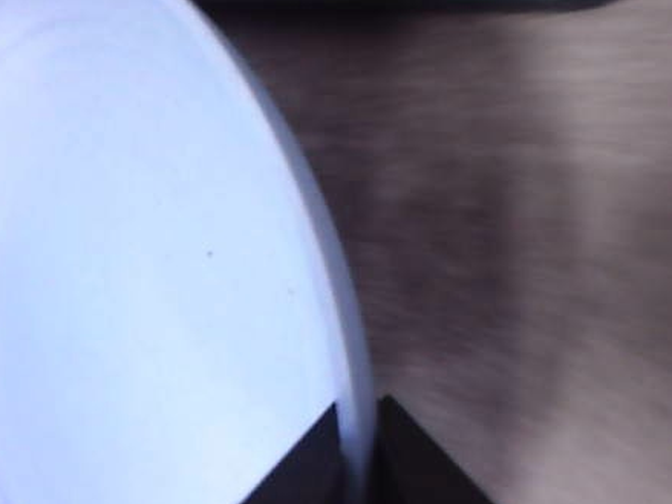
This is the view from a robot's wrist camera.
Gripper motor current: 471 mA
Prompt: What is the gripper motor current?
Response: The gripper motor current is 471 mA.

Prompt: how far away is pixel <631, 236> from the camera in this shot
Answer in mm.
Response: About 136 mm from the camera.

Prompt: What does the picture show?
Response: A blurry close-up of a white, rounded dish, with dark gripper tips at the bottom edge and a brownish-grey surface behind.

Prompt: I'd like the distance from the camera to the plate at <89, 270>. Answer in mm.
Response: The camera is 171 mm from the plate at <89, 270>.

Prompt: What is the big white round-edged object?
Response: A plate or shallow bowl

